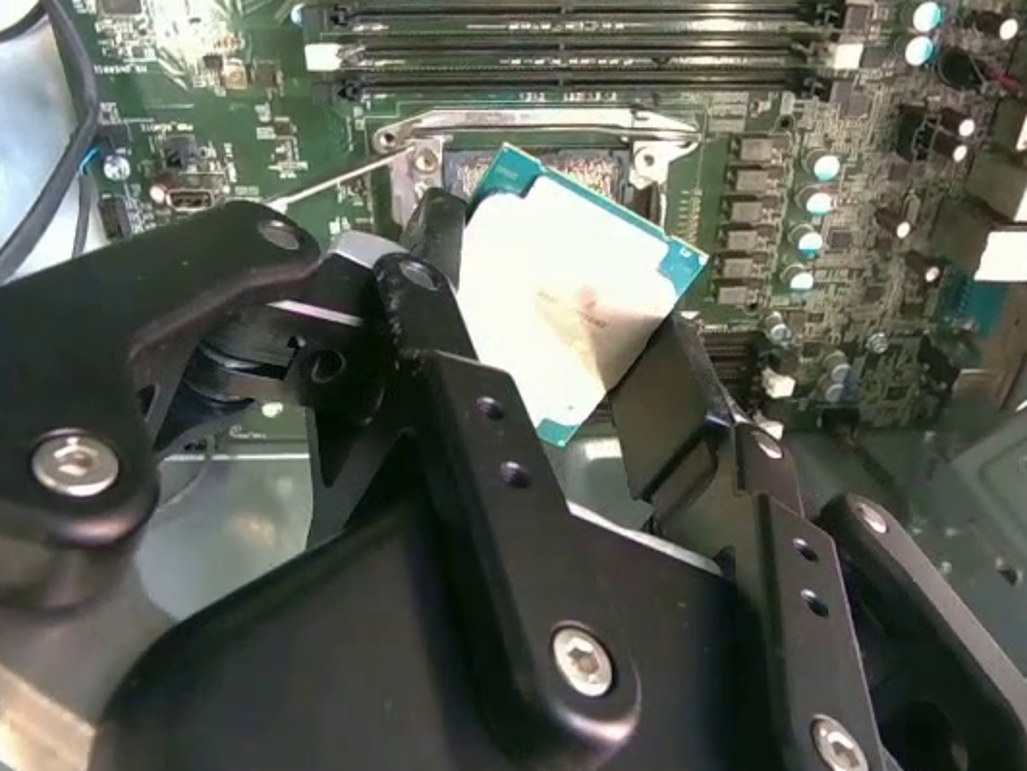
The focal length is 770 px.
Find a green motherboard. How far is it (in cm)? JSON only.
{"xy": [717, 49], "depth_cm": 22.9}
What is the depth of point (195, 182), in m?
0.244
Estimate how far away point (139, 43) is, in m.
0.227
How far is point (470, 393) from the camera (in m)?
0.088
